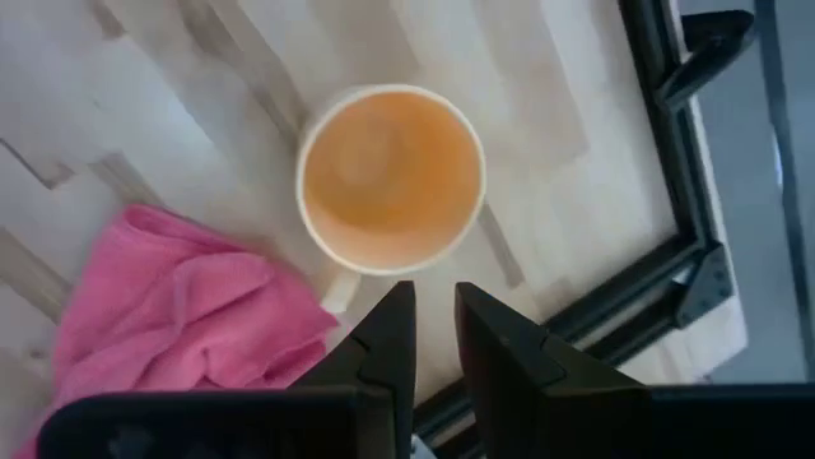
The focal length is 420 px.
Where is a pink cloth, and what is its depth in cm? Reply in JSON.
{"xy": [191, 316], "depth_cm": 24.5}
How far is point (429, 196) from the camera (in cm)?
24.4
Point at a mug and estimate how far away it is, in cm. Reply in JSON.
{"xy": [391, 174], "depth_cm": 27.4}
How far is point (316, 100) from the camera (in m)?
0.251
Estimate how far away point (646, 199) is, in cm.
34.1
